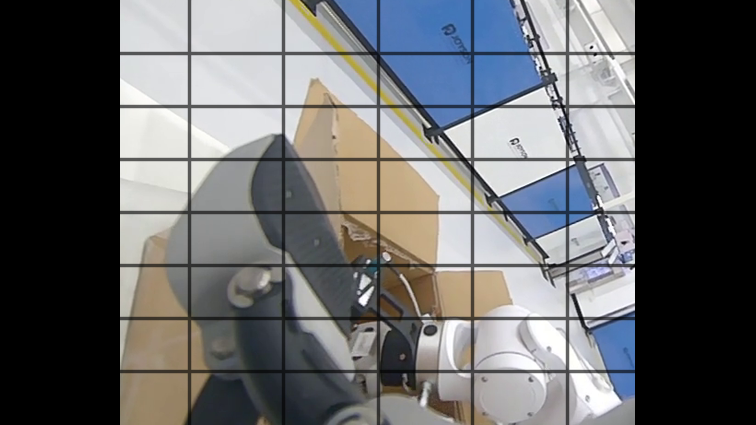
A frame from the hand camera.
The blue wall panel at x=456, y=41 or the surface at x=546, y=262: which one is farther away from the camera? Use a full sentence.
Of the blue wall panel at x=456, y=41 and the surface at x=546, y=262, the more distant from the viewpoint is the surface at x=546, y=262.
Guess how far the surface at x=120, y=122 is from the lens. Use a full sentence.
From where the picture was taken, the surface at x=120, y=122 is about 1.7 feet away.
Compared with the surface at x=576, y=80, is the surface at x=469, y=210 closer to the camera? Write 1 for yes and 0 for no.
1
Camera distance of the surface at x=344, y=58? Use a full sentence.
The estimated depth of the surface at x=344, y=58 from the camera is 9.2 feet.
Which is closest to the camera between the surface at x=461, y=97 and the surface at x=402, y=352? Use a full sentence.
Of the surface at x=461, y=97 and the surface at x=402, y=352, the one in front from the camera's view is the surface at x=402, y=352.
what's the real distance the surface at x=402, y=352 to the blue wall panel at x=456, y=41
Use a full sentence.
The distance separating the surface at x=402, y=352 and the blue wall panel at x=456, y=41 is roughly 9.3 feet.
